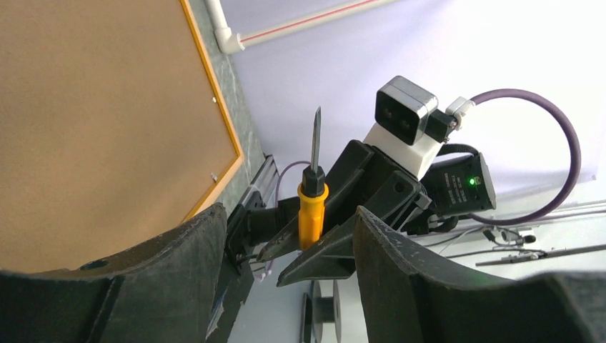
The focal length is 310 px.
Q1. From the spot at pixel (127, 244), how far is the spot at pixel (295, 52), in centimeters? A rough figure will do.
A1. The distance from the spot at pixel (127, 244) to the spot at pixel (295, 52) is 57 centimeters.

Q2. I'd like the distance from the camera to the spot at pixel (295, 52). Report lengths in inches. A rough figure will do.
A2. The depth of the spot at pixel (295, 52) is 29 inches.

